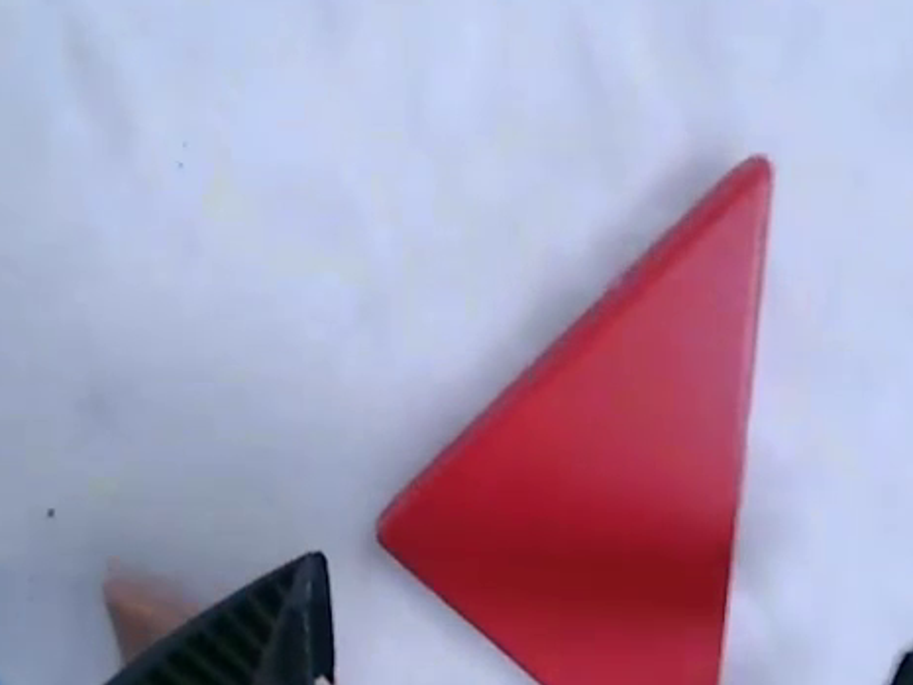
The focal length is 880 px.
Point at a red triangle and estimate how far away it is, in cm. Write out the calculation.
Location: (574, 519)
Opposite edges: (440, 456), (739, 487)
Span in pixels = sqrt((739 - 440)^2 + (487 - 456)^2) = 301 px
Real span ≈ 3.8 cm
Depth = focal length * real span / span in pixels = 880 * 3.8 / 301 = 11.1 cm
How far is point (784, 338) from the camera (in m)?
0.116
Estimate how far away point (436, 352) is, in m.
0.120
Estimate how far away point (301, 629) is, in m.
0.111
